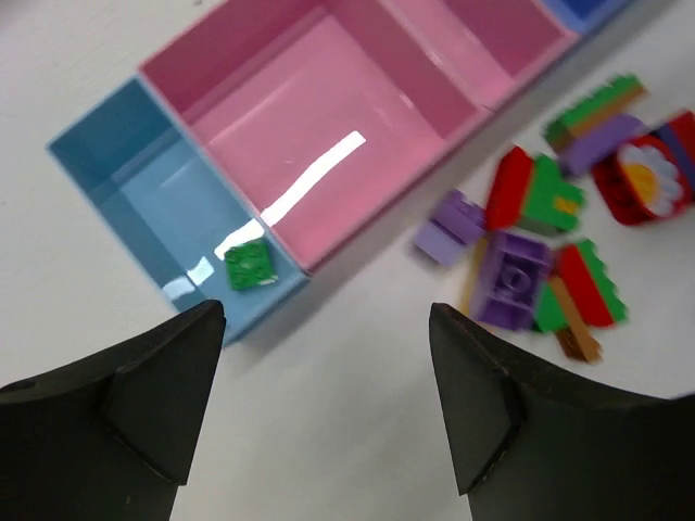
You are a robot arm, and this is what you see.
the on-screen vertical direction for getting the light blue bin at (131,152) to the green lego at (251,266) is down
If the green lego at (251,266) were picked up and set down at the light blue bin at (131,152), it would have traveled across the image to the left.
